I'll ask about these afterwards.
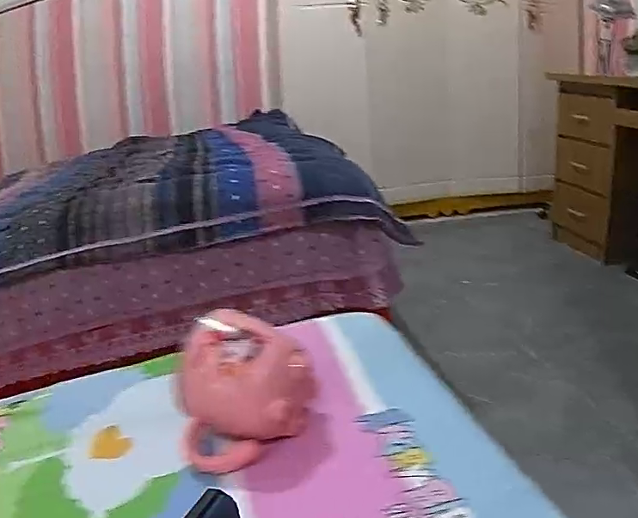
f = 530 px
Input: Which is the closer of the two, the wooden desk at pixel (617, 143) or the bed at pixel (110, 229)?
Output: The bed.
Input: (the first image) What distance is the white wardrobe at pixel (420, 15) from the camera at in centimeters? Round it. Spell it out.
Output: Two hundred thirty-two centimetres.
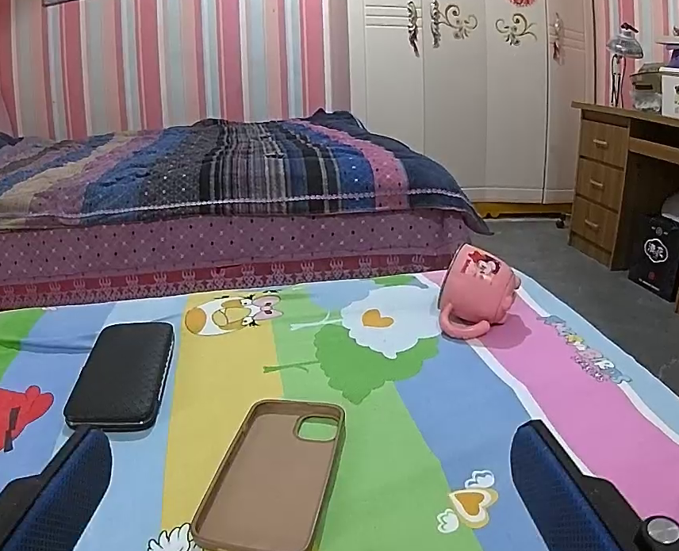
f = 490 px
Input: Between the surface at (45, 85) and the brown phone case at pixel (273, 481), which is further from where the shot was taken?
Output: The surface at (45, 85).
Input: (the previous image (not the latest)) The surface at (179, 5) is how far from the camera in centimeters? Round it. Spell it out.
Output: Two hundred sixty-four centimetres.
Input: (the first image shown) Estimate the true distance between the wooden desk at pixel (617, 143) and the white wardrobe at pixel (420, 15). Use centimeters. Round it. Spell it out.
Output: One hundred fifteen centimetres.
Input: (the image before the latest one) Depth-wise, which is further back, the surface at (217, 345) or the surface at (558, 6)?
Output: The surface at (558, 6).
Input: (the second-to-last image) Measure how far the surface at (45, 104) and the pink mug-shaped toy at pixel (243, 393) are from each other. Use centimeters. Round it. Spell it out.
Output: Two hundred ninety-seven centimetres.
